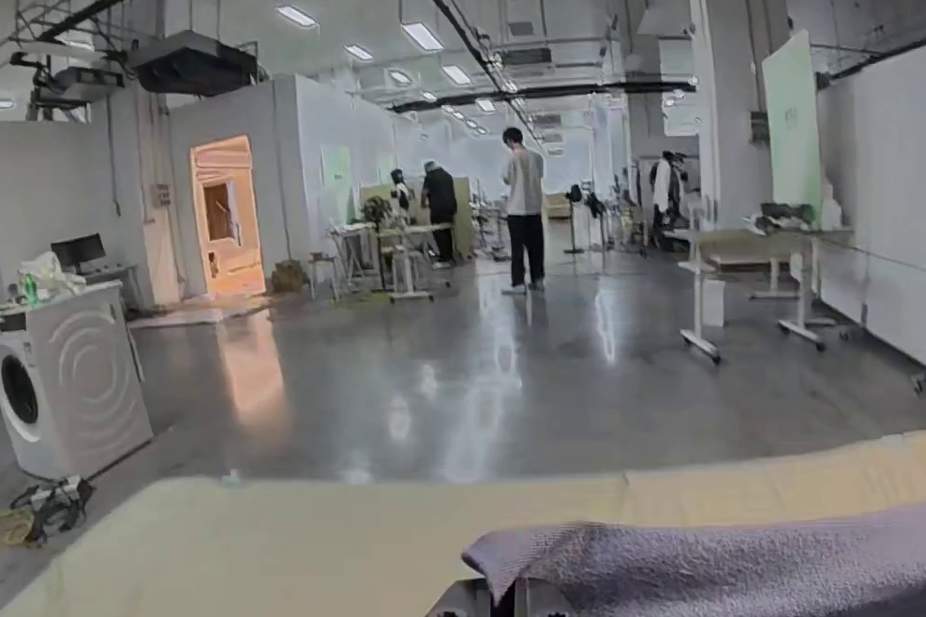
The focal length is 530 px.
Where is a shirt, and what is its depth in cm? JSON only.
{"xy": [522, 176], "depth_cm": 483.7}
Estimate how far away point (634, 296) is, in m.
4.69
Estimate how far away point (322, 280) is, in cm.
630.7
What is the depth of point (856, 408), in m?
2.09
